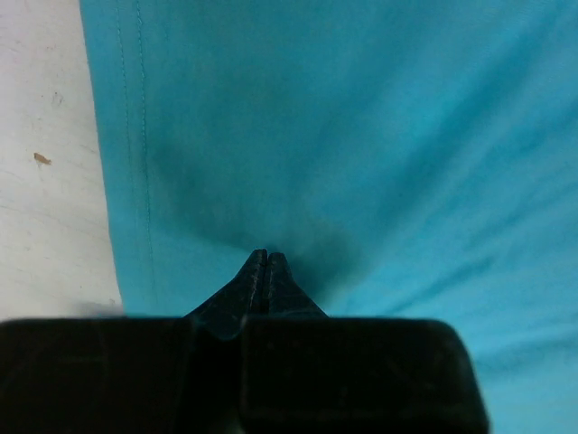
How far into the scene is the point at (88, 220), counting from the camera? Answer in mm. 157 millimeters.
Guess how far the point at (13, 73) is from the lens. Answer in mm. 125 millimeters.
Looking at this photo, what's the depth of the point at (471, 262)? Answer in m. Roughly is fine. 0.15 meters.
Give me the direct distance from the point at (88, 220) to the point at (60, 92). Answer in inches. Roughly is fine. They're about 2 inches apart.
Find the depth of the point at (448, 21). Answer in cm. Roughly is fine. 10 centimeters, roughly.
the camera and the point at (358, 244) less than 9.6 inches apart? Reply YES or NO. YES.
